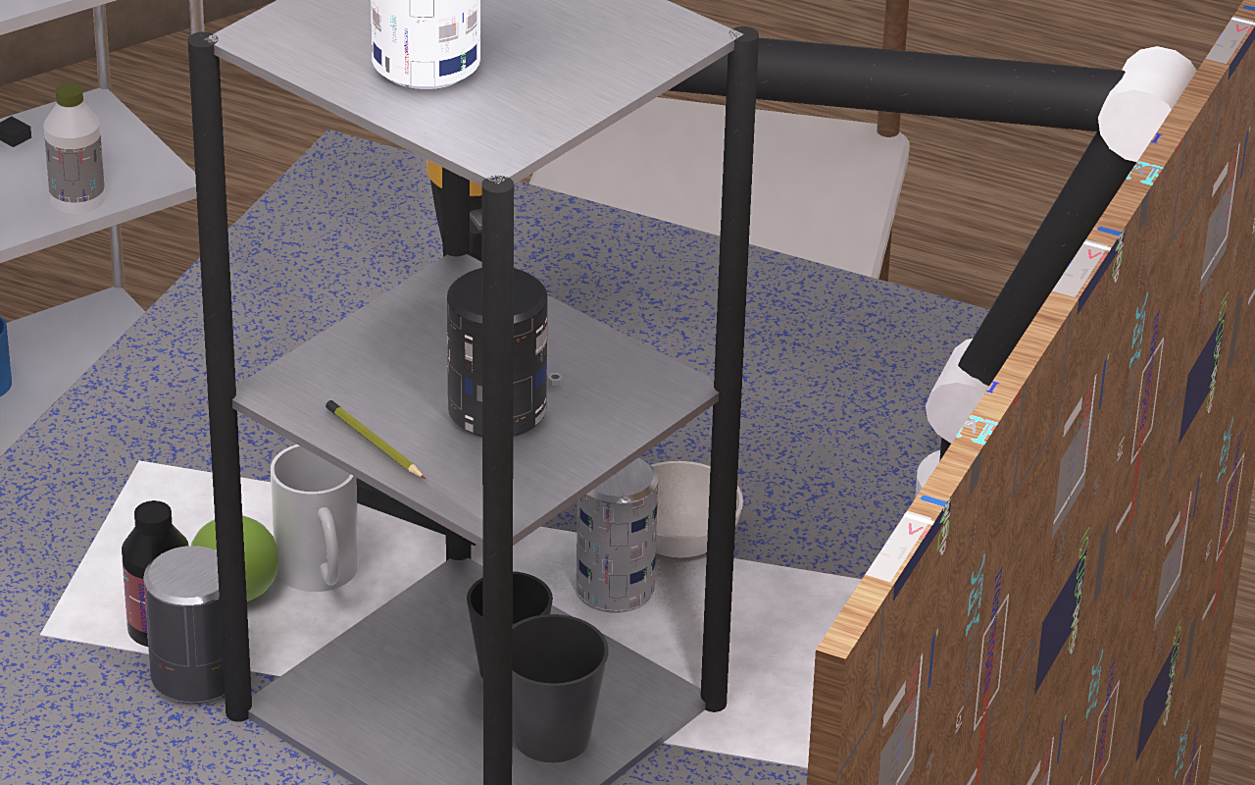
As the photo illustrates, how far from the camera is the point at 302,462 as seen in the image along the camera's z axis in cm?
313.9

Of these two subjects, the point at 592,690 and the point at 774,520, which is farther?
the point at 774,520

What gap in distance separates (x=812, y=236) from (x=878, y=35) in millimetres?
1336

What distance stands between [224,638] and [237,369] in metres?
0.489

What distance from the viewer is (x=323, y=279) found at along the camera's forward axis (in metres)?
3.512

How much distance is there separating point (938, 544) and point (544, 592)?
2.092 ft

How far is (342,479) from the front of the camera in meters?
3.141

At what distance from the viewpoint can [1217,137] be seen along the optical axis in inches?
114.78

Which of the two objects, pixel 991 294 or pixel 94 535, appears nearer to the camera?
pixel 94 535

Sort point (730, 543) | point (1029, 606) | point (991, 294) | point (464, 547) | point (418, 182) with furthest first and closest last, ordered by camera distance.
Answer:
1. point (991, 294)
2. point (418, 182)
3. point (464, 547)
4. point (730, 543)
5. point (1029, 606)

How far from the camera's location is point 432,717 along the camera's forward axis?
9.840 ft

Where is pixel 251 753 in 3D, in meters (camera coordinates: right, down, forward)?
(-0.299, 0.287, 2.975)

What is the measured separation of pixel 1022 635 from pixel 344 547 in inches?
25.54

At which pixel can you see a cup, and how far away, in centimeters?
[556,685], 289.5 centimeters

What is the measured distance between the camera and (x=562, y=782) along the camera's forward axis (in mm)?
2940

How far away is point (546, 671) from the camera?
298.5 centimetres

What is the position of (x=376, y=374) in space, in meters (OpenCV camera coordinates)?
(-0.191, -0.014, 2.848)

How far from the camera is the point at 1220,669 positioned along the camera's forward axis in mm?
3593

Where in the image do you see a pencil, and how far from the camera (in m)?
[373, 438], 2.772 m
